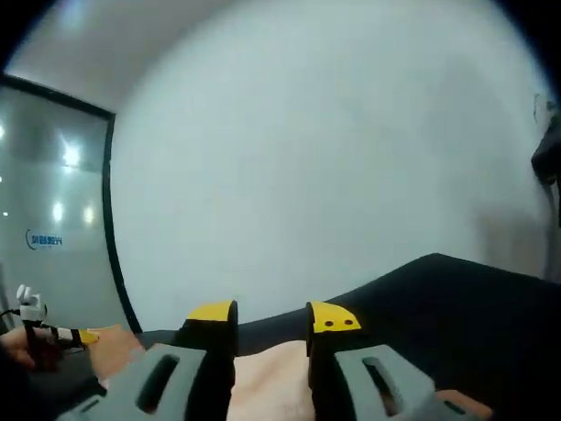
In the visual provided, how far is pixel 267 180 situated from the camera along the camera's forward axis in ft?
1.708

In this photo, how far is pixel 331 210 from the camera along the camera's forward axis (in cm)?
46.9

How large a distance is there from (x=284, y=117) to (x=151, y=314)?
91.5 centimetres

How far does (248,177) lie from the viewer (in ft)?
1.760

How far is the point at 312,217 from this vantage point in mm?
481

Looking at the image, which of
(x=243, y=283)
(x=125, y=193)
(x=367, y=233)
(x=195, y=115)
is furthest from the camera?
(x=125, y=193)

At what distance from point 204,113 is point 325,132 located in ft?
1.448

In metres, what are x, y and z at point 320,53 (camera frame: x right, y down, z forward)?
(0.144, -0.553, 0.508)

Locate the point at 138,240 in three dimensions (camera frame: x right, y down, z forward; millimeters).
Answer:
(-592, 125, 648)

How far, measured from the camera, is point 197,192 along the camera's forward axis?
1.903 feet

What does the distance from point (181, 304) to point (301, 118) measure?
2.382 ft

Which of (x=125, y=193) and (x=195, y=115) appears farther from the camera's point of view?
(x=125, y=193)

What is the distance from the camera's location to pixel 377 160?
44.6cm

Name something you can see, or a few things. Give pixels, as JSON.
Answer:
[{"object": "glass panel", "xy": [47, 195]}, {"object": "towel", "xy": [267, 383]}]

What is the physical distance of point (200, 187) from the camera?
1.898 feet

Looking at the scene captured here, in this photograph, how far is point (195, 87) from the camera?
25.43 inches

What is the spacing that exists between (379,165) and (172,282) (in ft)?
2.465
